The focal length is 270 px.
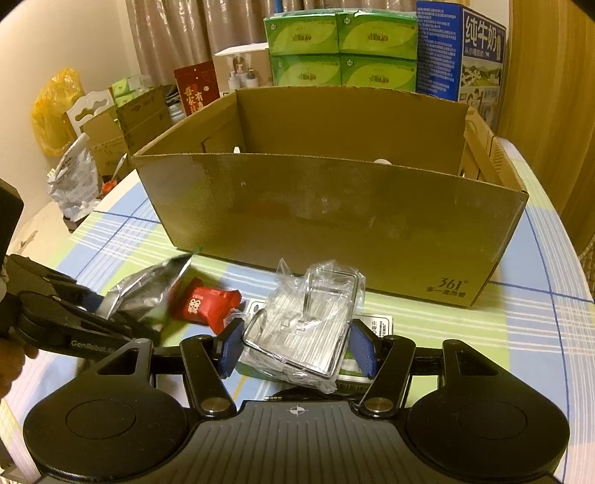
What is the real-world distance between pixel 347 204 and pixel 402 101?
0.215m

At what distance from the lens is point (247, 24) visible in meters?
1.068

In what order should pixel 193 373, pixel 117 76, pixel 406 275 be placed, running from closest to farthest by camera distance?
pixel 193 373, pixel 406 275, pixel 117 76

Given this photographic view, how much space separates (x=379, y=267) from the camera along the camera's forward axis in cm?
22.5

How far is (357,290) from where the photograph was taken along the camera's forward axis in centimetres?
15.2

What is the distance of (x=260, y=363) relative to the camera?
135mm

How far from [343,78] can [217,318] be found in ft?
1.455

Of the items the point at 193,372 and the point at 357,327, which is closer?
the point at 193,372

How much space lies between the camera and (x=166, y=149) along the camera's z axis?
267 millimetres

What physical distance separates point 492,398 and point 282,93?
397mm

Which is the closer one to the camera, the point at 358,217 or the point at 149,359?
the point at 149,359

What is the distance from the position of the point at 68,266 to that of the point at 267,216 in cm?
34.2

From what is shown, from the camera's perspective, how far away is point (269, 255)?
0.264 metres

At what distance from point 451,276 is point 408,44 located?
38.6cm

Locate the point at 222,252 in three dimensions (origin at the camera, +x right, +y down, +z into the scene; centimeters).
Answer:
(-7.8, -0.4, 28.8)

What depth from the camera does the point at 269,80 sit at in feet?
1.521

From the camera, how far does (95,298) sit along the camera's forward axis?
0.203 m

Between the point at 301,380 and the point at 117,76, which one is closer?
the point at 301,380

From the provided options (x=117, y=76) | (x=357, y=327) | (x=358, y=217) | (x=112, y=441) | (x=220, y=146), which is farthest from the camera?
(x=117, y=76)

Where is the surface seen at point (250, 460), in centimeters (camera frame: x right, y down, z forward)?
(-0.8, 3.7, 4.1)

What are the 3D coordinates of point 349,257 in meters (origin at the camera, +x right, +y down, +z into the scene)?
(0.044, 0.000, 0.227)

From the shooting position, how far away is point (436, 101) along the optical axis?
0.276m

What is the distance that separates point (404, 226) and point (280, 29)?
439mm
